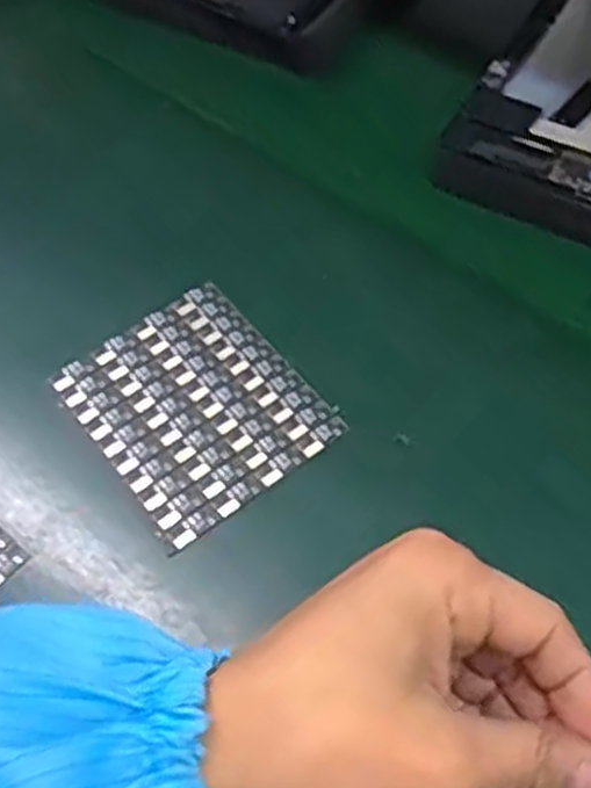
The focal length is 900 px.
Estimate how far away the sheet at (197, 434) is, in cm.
35.9
